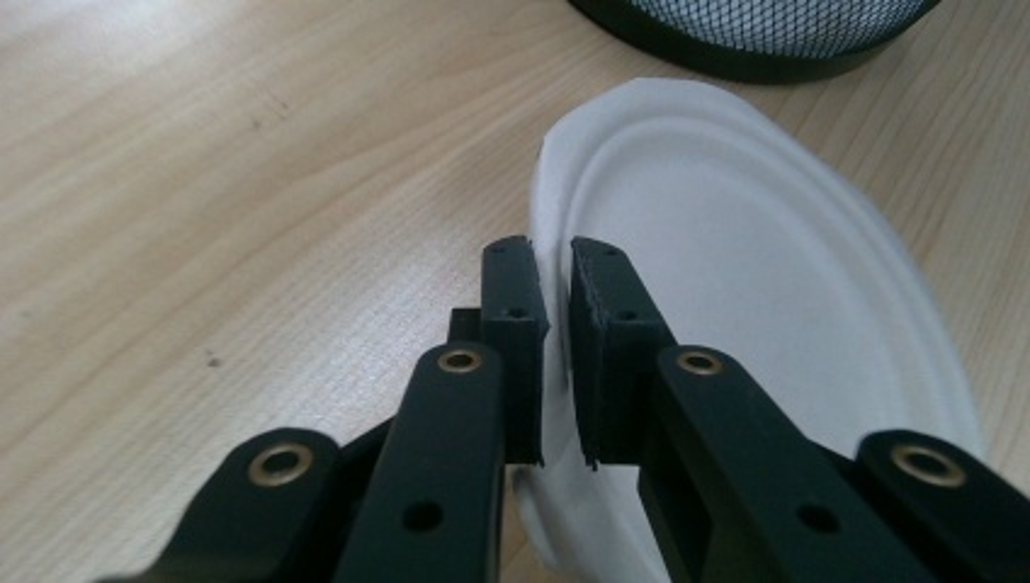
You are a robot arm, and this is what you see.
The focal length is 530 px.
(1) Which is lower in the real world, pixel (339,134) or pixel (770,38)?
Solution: Pixel (339,134)
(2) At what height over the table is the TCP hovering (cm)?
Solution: Roughly 5 cm
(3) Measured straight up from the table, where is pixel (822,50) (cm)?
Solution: Roughly 2 cm
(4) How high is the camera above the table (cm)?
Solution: Roughly 15 cm
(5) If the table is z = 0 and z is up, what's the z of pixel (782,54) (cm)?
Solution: Roughly 2 cm
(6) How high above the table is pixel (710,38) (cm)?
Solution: Roughly 2 cm
